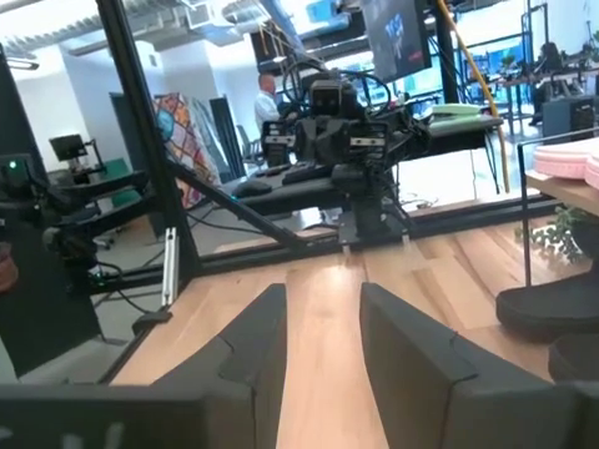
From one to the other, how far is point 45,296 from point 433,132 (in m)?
2.760

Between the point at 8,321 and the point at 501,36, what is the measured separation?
484.9 cm

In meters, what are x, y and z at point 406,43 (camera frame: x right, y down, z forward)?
(0.279, -0.475, 1.054)

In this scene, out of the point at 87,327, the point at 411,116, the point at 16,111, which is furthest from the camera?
the point at 87,327

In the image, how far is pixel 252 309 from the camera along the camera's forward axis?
8.6 cm

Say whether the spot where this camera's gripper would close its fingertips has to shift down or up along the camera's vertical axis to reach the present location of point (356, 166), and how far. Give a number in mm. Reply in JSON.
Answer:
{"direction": "up", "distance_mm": 123}

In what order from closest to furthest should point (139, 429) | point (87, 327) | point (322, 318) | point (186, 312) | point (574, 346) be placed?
1. point (139, 429)
2. point (574, 346)
3. point (322, 318)
4. point (186, 312)
5. point (87, 327)

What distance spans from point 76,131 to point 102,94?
0.523 meters

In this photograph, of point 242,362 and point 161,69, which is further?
point 161,69

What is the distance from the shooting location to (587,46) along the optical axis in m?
3.846

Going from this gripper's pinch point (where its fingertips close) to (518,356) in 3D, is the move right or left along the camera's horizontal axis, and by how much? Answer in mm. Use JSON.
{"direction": "right", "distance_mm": 200}

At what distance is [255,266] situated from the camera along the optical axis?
0.806 meters

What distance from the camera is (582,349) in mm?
330

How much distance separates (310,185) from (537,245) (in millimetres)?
659

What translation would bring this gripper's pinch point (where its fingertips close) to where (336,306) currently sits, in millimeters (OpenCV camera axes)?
(43, 96, 457)

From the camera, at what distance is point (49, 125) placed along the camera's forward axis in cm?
429.4

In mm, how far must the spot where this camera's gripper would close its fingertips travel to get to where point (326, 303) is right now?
483

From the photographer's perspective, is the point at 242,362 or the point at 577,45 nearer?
the point at 242,362

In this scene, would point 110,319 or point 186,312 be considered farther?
point 110,319

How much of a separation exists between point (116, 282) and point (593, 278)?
0.841m

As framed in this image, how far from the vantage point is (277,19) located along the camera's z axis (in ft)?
14.777

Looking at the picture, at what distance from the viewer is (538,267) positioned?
545 millimetres

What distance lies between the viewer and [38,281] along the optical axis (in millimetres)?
2655

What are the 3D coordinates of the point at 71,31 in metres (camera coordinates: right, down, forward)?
(-2.472, -2.092, 4.280)

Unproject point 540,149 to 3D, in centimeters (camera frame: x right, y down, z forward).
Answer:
(23.5, -7.3, 39.4)

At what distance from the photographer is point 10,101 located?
2.410 m

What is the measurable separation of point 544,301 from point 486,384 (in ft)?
1.375
